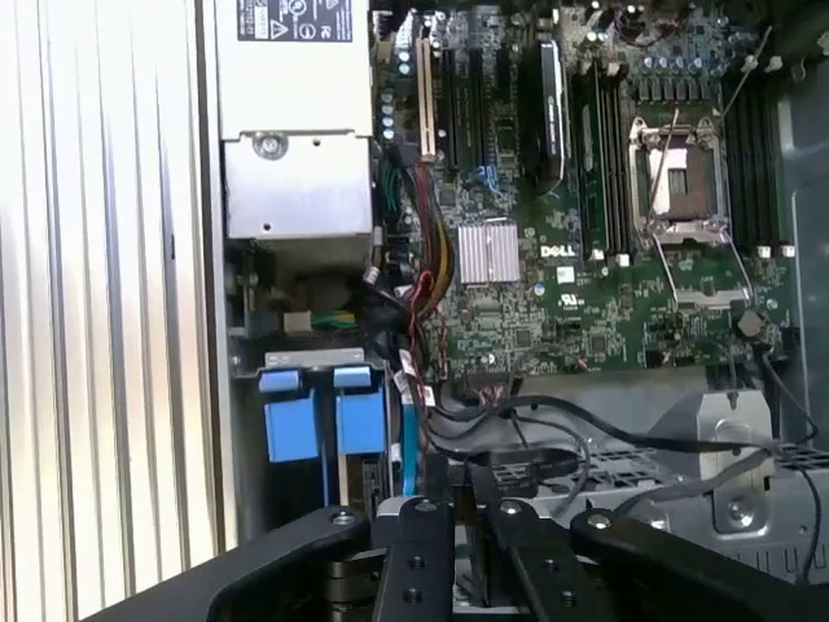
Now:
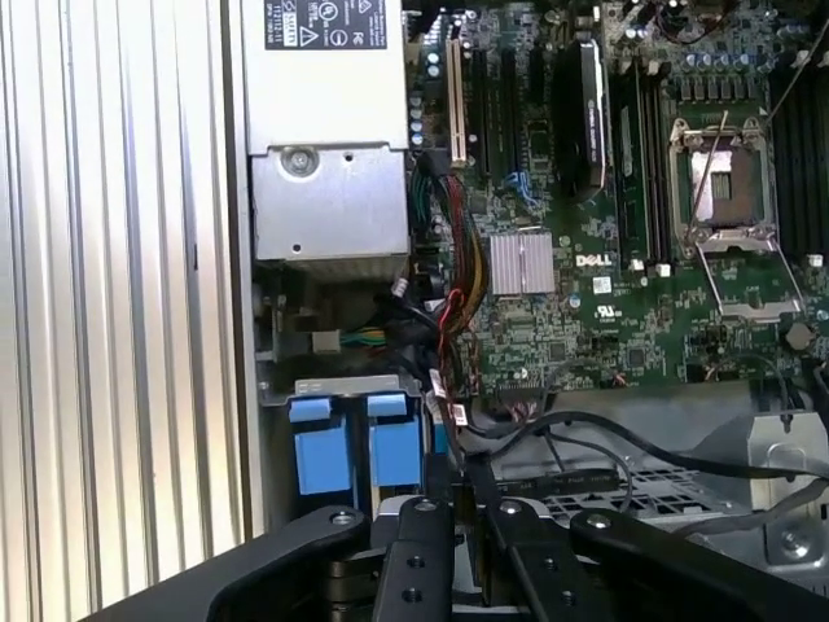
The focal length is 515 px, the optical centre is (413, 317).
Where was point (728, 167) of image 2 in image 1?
[684, 164]
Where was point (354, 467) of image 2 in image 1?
[322, 437]
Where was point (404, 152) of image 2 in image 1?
[369, 139]
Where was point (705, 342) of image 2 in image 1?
[663, 329]
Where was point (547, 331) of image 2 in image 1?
[513, 318]
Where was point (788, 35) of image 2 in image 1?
[738, 42]
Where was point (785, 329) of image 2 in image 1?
[737, 317]
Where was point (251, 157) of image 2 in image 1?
[224, 142]
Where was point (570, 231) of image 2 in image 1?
[535, 223]
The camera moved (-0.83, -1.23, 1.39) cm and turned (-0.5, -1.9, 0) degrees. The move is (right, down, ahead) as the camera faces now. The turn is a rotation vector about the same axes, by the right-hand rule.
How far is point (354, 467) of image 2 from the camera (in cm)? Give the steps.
Same point in image 1: (322, 437)
Lens distortion: small
Corrected for the turn = (322, 437) rotated by (0.5, 1.9, 0) degrees = (340, 432)
Parallax in y = 432 - 467 = -35 px
Pixels from centre = 432 - 317 = 115 px
Depth = (focal length · move down - pixels from centre · move ahead) / parallax = (515 · (-1.23) - 115 · 1.39) / (-35) = (-633.45 - 159.85) / (-35) = -793.3 / (-35) = 22.7 cm
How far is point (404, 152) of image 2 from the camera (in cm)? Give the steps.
Same point in image 1: (369, 139)
Lens distortion: small
Corrected for the turn = (369, 139) rotated by (0.5, 1.9, 0) degrees = (386, 134)
Parallax in x = 386 - 404 = -18 px
Pixels from centre = 386 - 413 = -27 px
Depth = (focal length · move right - pixels from centre · move ahead) / parallax = (515 · (-0.83) - (-27) · 1.39) / (-18) = (-427.45 - (-37.53)) / (-18) = -389.92 / (-18) = 21.7 cm
